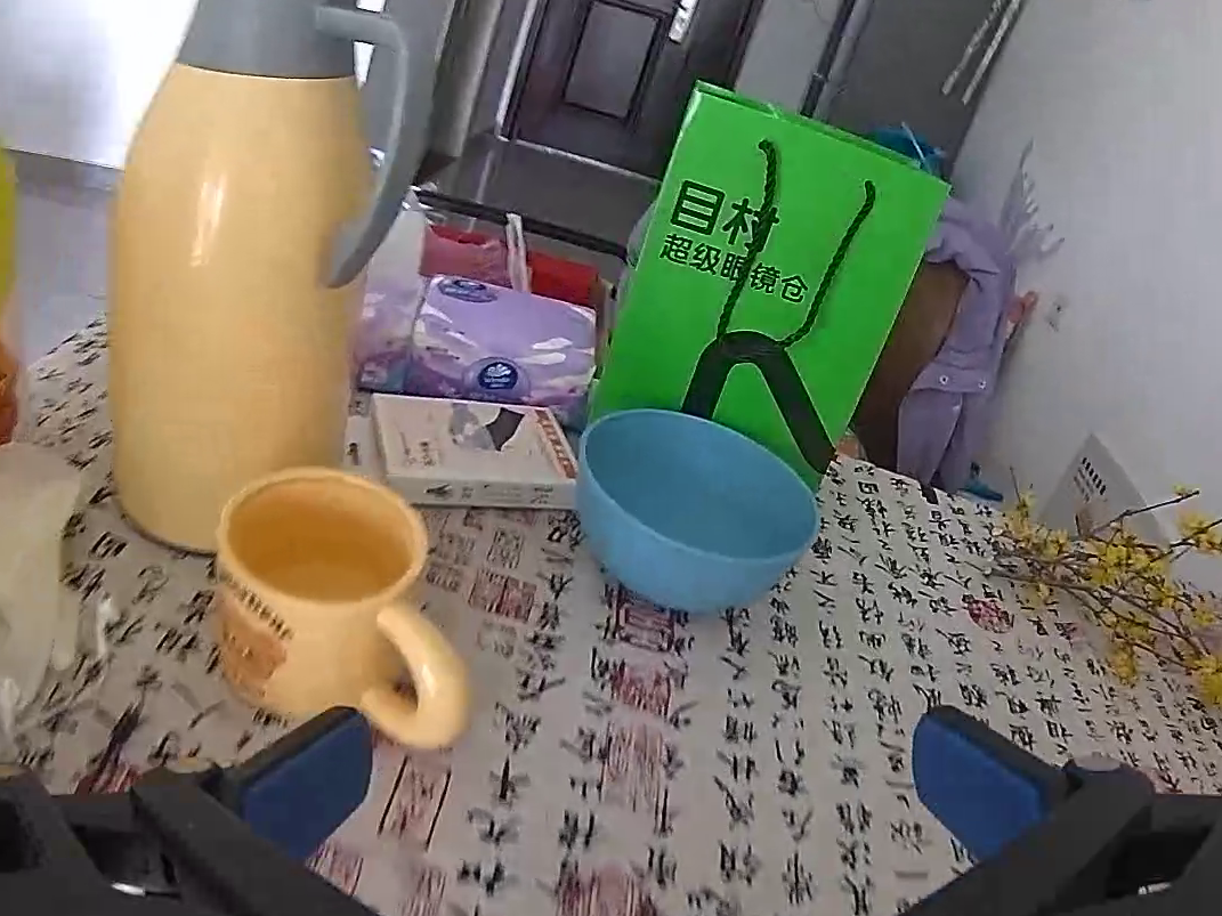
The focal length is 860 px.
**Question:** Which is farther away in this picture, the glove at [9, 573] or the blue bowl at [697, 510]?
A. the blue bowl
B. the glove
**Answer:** A

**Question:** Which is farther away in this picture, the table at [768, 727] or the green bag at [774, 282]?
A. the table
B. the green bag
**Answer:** B

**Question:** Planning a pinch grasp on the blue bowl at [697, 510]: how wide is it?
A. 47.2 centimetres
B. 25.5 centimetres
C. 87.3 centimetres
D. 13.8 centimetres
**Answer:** D

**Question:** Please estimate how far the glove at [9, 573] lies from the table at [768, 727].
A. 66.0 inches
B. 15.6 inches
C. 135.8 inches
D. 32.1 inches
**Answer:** B

